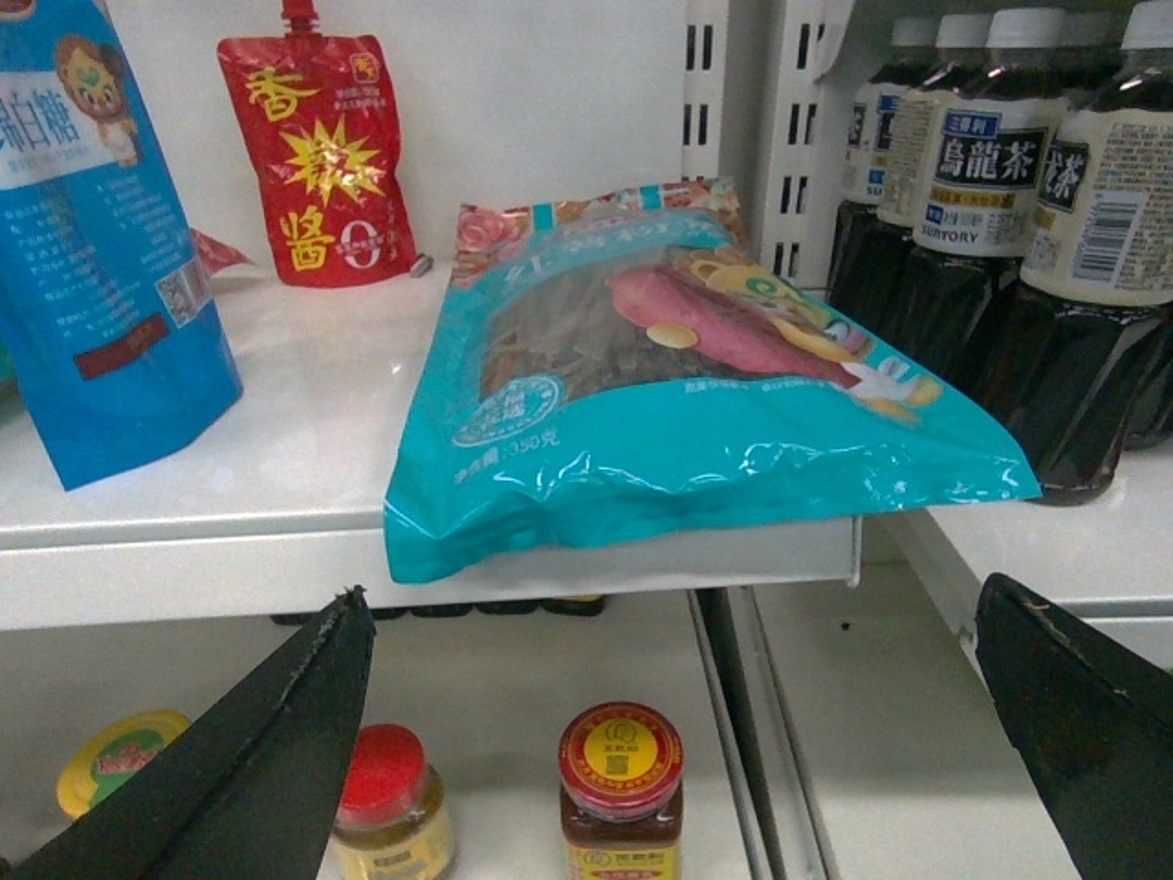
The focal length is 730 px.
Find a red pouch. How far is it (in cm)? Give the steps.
Location: (314, 154)
Edges: (251, 163), (398, 123)
Size in pixels = sqrt((398 - 251)^2 + (163 - 123)^2) = 152 px
Physical size: about 9.6 cm
Distance from the camera = focal length * physical size / size in pixels = 730 * 9.6 / 152 = 46.1 cm
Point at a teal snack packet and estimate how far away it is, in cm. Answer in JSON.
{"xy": [679, 406], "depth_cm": 24.4}
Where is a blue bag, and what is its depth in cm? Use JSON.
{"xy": [92, 241], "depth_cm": 26.5}
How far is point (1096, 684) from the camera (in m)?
0.078
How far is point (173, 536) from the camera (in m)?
0.261
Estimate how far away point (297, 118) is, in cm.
45.2
